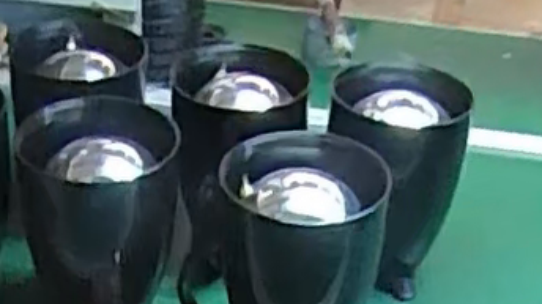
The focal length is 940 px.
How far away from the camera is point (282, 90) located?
875 mm

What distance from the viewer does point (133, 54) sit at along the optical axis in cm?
89.1

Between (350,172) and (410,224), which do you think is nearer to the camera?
(350,172)

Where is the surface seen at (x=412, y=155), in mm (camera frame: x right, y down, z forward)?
(125, 3, 832)

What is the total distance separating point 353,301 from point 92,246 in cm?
21.3

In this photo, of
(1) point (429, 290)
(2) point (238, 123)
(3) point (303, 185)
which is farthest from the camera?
(1) point (429, 290)

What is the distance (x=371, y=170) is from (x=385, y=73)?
17.4cm

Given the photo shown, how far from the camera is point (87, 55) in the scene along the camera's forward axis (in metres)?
0.882

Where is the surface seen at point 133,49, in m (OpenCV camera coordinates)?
(-0.132, -0.098, 0.896)

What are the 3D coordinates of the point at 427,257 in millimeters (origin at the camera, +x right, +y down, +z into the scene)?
(154, 104, 926)

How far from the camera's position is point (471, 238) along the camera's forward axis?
96.4 cm

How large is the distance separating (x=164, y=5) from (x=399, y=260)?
1.553 feet

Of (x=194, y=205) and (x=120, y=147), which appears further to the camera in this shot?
(x=194, y=205)

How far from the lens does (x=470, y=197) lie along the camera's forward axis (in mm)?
1010

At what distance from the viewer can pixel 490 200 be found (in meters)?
1.017

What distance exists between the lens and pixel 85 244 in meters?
0.736

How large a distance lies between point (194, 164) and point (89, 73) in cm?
14.6

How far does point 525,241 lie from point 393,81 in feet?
0.749

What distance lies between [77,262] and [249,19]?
0.703m

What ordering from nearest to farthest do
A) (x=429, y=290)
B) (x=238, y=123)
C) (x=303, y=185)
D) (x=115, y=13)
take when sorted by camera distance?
(x=303, y=185), (x=238, y=123), (x=429, y=290), (x=115, y=13)

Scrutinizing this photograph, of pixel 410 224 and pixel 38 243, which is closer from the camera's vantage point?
pixel 38 243

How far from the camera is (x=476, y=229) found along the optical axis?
97.6cm

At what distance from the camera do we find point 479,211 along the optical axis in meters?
0.999
